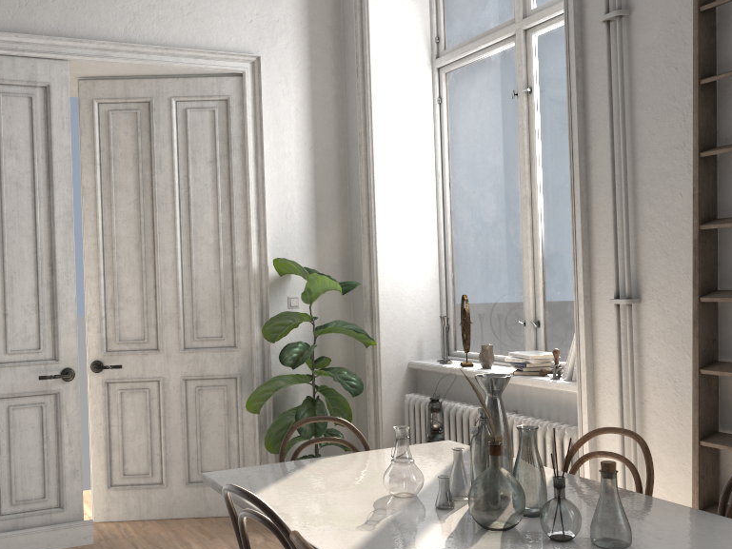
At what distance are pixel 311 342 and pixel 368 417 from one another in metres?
0.61

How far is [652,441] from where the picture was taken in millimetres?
3406

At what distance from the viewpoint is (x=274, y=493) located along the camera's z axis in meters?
2.79

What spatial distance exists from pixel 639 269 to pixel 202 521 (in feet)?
10.4

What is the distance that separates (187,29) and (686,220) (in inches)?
129

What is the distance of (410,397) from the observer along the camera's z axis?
17.1 ft

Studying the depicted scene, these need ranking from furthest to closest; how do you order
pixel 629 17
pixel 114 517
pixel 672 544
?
pixel 114 517, pixel 629 17, pixel 672 544

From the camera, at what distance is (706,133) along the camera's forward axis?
10.1 feet

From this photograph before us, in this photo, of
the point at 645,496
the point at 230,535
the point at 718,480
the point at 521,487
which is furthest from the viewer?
the point at 230,535

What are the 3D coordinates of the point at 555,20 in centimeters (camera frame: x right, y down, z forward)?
(101, -135, 456)

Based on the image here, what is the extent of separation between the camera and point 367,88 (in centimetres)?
537

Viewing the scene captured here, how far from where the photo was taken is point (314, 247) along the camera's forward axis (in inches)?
218

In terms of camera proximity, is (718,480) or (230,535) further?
(230,535)

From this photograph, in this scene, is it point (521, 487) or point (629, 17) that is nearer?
point (521, 487)

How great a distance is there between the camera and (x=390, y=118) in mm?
5419

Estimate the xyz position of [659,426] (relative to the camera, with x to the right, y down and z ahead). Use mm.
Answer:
(1149, 598, 3373)

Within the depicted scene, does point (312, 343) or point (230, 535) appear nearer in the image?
point (230, 535)

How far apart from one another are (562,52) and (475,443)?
8.96 ft

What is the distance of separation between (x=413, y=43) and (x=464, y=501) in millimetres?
3631

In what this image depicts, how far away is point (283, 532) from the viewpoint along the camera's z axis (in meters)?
2.20

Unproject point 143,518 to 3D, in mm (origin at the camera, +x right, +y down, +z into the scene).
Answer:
(-1410, 1543, 5273)

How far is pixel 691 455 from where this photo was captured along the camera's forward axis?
324cm

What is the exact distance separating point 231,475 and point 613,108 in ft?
6.97
